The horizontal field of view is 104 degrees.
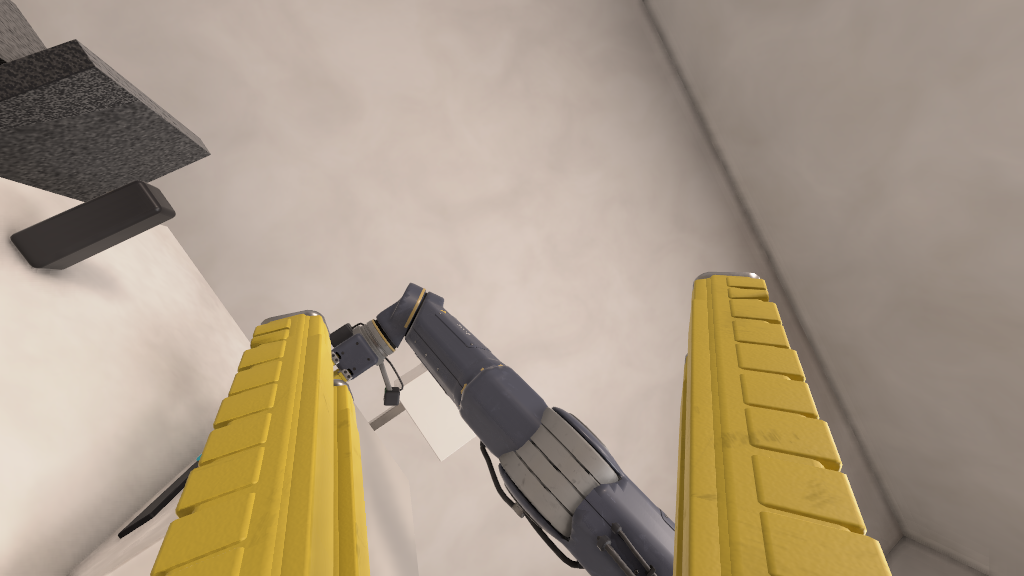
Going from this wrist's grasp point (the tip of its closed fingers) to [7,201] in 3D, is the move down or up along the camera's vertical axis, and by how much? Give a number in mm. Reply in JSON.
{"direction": "up", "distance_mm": 135}

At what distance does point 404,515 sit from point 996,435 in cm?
229.6

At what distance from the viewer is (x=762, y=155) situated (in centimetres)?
177.6

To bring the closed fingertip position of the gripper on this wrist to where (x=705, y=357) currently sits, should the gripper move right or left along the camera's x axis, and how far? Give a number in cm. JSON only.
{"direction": "right", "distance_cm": 4.6}

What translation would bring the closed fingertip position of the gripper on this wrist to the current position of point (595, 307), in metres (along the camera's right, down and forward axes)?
(0.367, 0.066, 1.623)

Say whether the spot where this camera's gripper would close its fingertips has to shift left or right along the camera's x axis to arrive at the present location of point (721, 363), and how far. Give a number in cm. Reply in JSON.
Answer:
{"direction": "right", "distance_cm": 4.7}

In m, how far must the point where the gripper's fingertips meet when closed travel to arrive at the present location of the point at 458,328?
0.420

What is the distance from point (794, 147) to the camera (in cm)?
164.2

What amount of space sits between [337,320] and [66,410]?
3.445 feet

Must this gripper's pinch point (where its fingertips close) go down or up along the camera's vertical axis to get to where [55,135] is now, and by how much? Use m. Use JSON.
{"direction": "up", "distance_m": 0.304}

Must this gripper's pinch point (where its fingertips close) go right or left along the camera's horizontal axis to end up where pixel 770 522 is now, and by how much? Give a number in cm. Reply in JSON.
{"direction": "right", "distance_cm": 3.8}

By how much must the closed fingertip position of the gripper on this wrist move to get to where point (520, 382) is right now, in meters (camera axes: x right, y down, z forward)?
(0.010, 0.090, 0.321)

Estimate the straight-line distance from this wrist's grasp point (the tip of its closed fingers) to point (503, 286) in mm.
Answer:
1508

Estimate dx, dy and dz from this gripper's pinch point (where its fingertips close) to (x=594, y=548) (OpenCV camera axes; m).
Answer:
(0.077, 0.221, 0.227)

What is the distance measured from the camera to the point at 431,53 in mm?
1584

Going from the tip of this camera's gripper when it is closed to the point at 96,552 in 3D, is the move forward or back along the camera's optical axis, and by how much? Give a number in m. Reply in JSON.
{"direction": "forward", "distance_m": 0.217}

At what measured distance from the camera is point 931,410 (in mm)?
1757

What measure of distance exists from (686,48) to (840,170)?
82.7 cm

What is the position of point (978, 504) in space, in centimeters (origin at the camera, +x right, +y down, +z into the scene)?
(209.7, 97.3, 180.9)

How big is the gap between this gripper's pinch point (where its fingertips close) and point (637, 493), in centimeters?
33.9
